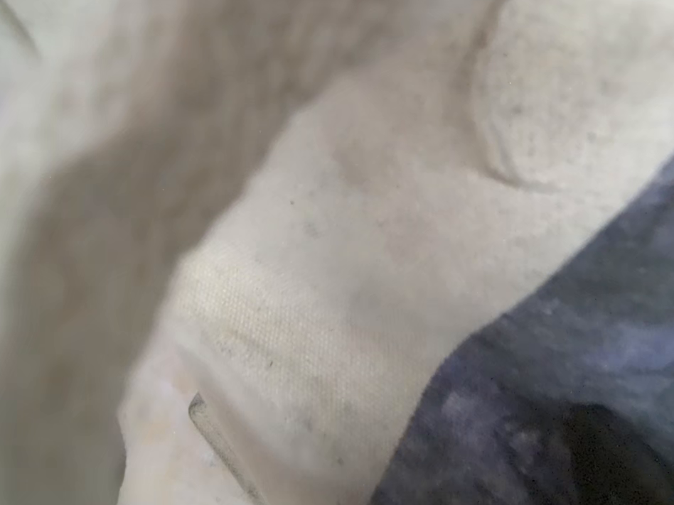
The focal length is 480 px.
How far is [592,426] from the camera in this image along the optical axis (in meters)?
0.087

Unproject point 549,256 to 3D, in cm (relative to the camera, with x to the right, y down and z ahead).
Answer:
(3.4, 0.0, 7.7)

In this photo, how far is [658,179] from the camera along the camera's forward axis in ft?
0.207

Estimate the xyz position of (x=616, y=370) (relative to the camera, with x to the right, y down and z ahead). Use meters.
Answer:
(0.048, 0.018, 0.086)

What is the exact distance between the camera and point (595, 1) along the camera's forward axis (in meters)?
0.051

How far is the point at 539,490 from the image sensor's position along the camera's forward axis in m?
0.100

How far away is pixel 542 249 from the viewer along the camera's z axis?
7.7cm

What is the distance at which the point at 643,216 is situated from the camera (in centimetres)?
6.7

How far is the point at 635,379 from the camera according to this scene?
86mm

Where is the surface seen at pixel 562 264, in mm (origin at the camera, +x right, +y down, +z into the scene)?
(36, 1, 77)

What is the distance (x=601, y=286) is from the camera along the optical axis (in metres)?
0.077

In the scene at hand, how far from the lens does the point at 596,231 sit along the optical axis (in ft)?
0.234
